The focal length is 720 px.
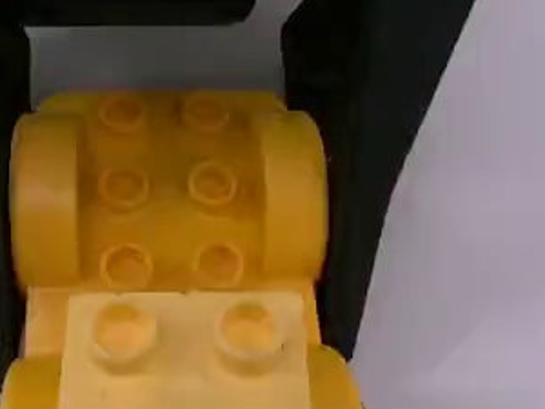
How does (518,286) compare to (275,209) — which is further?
(518,286)

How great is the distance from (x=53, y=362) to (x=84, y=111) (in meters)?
0.042

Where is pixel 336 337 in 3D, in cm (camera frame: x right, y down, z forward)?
(1.1, 2.4, 13.1)

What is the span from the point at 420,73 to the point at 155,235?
48 mm

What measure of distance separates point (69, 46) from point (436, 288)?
0.342 feet

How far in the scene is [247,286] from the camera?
11.9cm

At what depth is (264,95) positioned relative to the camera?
13.5cm

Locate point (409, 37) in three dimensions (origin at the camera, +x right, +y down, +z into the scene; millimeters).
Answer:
(20, -25, 112)

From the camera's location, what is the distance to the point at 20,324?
119 mm

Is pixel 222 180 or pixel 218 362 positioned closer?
pixel 218 362

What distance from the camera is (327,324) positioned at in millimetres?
129

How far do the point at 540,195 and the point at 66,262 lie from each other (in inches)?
4.41

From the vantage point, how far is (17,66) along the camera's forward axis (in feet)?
0.406

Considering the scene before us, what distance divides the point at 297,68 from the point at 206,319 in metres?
0.074

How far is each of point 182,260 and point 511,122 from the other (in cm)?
10.2

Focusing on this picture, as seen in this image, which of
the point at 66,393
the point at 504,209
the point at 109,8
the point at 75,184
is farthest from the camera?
the point at 504,209

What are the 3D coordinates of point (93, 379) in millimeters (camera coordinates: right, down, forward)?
(-23, 22, 88)

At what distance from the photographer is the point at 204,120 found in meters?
0.121

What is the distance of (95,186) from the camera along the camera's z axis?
0.369ft

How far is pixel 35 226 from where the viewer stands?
10.9 centimetres

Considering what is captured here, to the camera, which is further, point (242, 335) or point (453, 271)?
point (453, 271)

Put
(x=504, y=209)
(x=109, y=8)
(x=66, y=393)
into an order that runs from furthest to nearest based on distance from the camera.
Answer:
(x=504, y=209) > (x=109, y=8) > (x=66, y=393)

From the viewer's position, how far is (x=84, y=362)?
8.9cm
